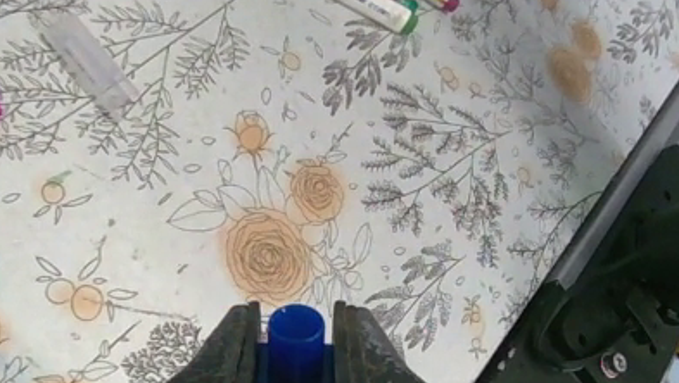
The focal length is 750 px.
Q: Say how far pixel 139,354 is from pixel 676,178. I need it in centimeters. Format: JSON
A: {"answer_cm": 36.5}
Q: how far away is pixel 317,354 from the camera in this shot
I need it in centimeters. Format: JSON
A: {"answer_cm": 11.6}
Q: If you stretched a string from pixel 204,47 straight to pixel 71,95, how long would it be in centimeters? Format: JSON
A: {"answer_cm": 6.6}
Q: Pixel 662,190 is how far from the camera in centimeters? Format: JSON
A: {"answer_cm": 46.5}
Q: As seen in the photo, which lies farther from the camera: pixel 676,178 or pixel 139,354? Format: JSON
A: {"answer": "pixel 676,178"}
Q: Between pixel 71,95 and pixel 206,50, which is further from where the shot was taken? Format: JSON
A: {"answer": "pixel 206,50"}
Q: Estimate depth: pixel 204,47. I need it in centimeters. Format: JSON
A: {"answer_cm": 32.5}
